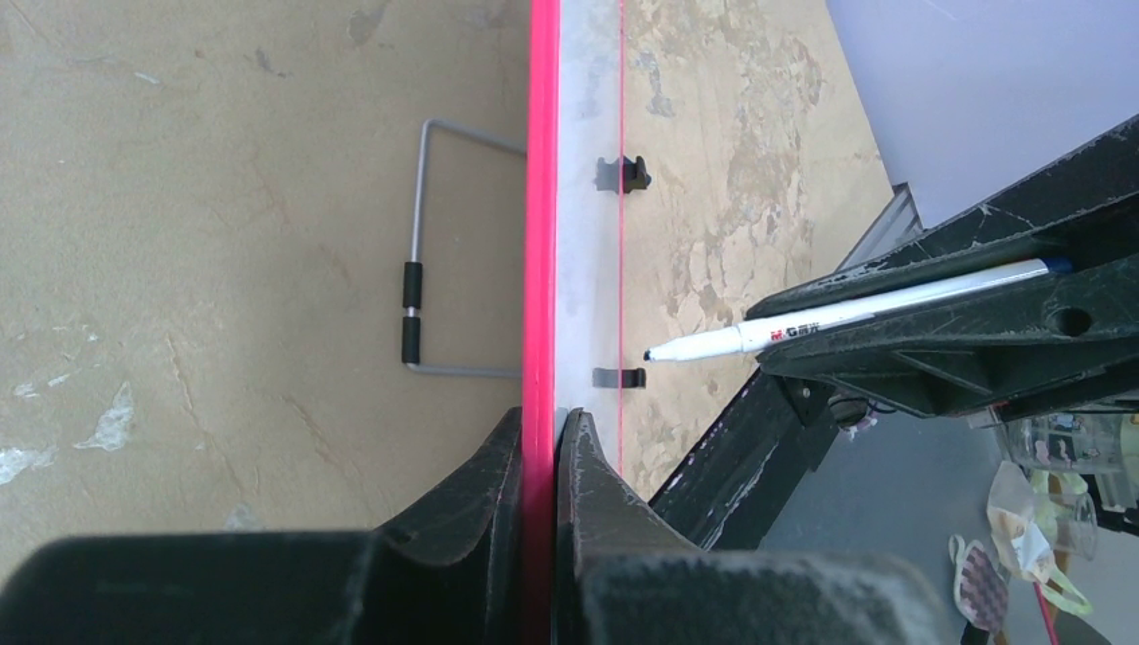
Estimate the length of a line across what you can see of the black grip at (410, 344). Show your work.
Real size: about 2.7 cm
Edge pixels: (410, 363), (411, 317)
Apparent size = sqrt((411 - 410)^2 + (363 - 317)^2) = 46 px
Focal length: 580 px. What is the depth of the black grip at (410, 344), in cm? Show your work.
Depth = focal length * real size / apparent size = 580 * 2.7 / 46 = 34.0 cm
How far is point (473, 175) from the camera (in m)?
0.38
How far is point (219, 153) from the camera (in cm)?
29.1
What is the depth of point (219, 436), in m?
0.28
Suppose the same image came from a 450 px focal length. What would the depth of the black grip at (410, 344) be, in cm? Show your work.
Depth = focal length * real size / apparent size = 450 * 2.7 / 46 = 26.4 cm
